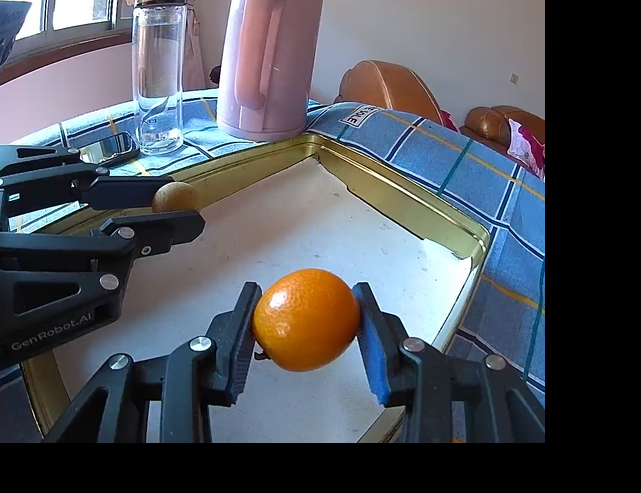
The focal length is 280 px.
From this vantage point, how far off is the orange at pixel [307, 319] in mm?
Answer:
86 mm
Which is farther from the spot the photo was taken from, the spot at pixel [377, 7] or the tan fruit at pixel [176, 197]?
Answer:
the spot at pixel [377, 7]
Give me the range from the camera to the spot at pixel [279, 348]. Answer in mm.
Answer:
86 mm
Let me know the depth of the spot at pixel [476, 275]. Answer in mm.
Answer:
142 mm
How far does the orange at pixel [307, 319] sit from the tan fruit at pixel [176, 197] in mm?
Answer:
95 mm
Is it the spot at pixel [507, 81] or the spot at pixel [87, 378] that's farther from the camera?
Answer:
the spot at pixel [507, 81]
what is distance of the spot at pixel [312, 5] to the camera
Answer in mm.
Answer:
276 mm
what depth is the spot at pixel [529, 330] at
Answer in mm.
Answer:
148 mm
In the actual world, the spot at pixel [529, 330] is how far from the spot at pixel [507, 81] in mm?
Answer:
2819 mm
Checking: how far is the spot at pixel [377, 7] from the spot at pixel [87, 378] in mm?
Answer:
2546 mm
